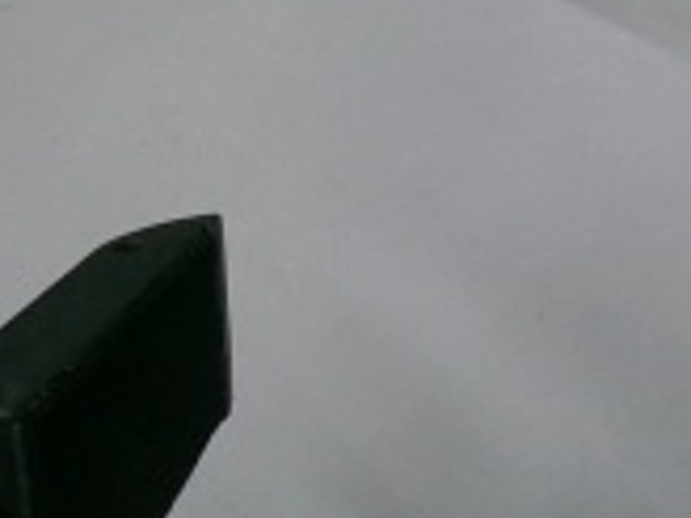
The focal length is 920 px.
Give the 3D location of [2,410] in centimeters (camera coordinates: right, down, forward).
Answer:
(-2.2, 1.0, 6.6)

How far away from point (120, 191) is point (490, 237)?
3.23 inches

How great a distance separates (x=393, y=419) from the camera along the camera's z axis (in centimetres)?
15.2

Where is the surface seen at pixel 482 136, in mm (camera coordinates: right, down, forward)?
(29, -26, 189)

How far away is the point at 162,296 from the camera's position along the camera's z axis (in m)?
0.084

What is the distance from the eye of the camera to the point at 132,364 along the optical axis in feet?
0.259

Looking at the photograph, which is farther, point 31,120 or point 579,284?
point 31,120

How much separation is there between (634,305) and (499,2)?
97 millimetres

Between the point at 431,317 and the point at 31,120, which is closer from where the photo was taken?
the point at 431,317

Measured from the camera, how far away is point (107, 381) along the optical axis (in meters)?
0.076

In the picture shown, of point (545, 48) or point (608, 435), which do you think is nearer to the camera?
point (608, 435)

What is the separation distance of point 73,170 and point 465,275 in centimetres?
9.6

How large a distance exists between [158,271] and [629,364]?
9.0 centimetres

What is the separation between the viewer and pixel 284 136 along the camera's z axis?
0.669 ft

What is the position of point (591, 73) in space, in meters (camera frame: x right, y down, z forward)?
(0.054, -0.041, 0.195)

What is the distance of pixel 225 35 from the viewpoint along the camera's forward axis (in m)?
0.234

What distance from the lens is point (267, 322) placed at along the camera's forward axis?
17.2cm

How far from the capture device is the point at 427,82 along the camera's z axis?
20.5 cm

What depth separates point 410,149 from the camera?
19.2 centimetres

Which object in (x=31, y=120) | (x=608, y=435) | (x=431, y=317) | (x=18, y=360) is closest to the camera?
(x=18, y=360)

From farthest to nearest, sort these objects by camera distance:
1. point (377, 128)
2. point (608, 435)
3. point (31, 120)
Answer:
point (31, 120) → point (377, 128) → point (608, 435)

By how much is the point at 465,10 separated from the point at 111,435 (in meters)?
0.168

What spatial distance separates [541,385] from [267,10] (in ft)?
0.437
